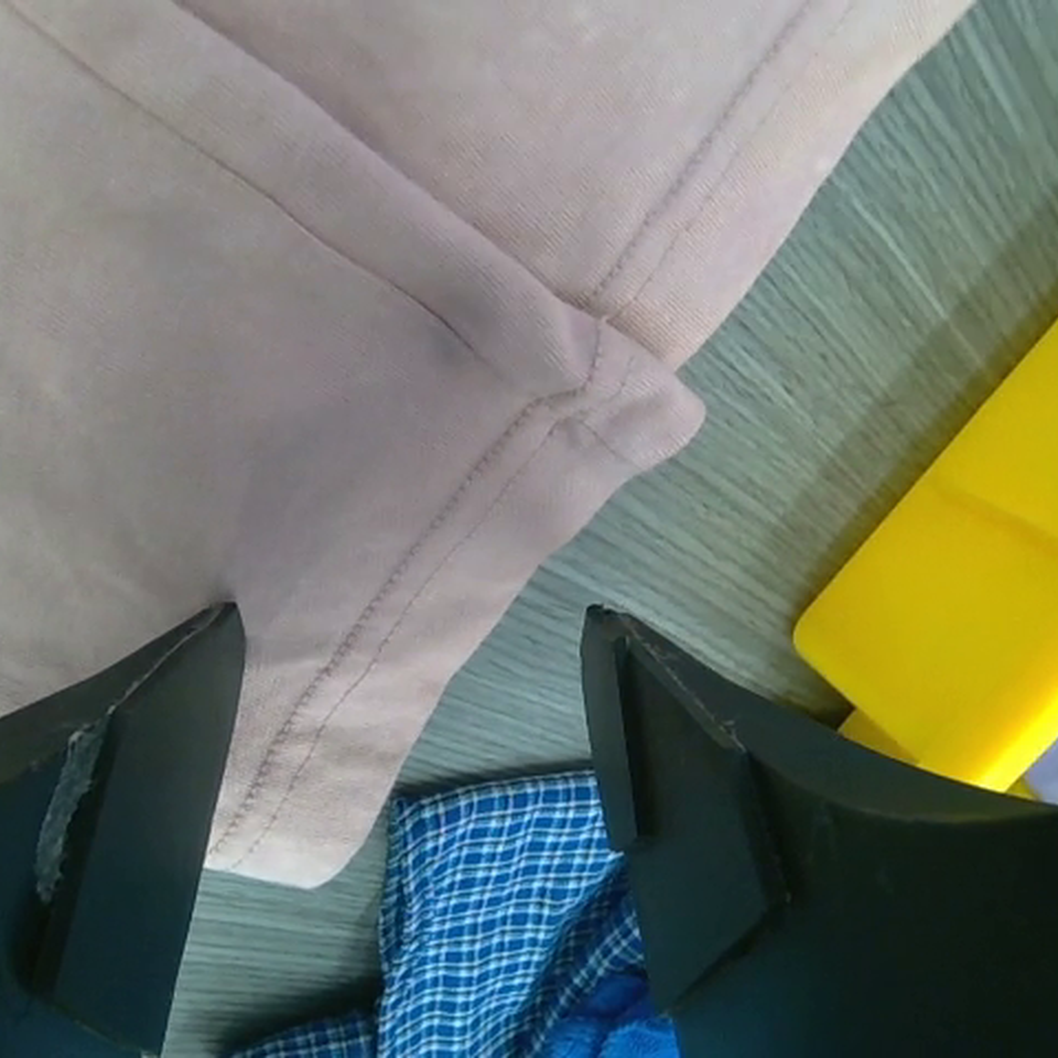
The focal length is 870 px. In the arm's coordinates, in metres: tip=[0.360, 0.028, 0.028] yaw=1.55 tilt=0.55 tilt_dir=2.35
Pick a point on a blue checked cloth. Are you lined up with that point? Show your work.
Blue checked cloth: at (505, 909)
Going straight down, the gripper lands at: (381, 595)
Error right in the picture ≈ 0.028 m
Error up in the picture ≈ -0.094 m
Picture right, in the arm's axes = (cos(yaw), sin(yaw)) = (cos(1.55), sin(1.55)) = (0.021, 1.000)
Picture up, in the arm's axes = (-sin(yaw), cos(yaw)) = (-1.000, 0.021)
Move = error right × picture right + error up × picture up = 0.028 × (0.021, 1.000) + (-0.094) × (-1.000, 0.021) = (0.095, 0.026) m
Target = tip + move = (0.360, 0.028) + (0.095, 0.026) = (0.455, 0.054) m
Length of the move = √(0.095² + 0.026²) = 0.098 m
Lined up (within 0.02 m)? 0.098 ≥ 0.02, so no
